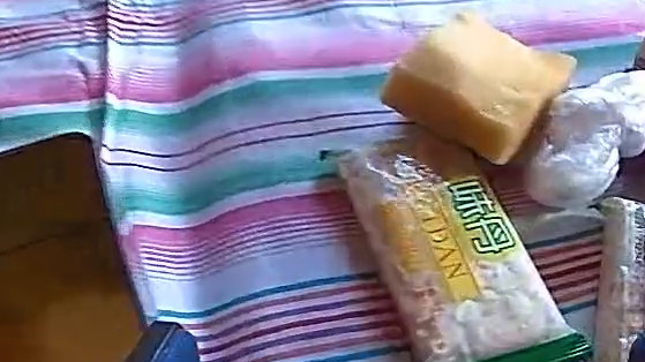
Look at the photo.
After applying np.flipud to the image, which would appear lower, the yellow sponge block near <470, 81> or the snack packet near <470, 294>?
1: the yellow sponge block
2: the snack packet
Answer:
1: the yellow sponge block
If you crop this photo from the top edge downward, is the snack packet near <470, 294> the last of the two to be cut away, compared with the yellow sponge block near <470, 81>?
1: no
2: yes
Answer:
2: yes
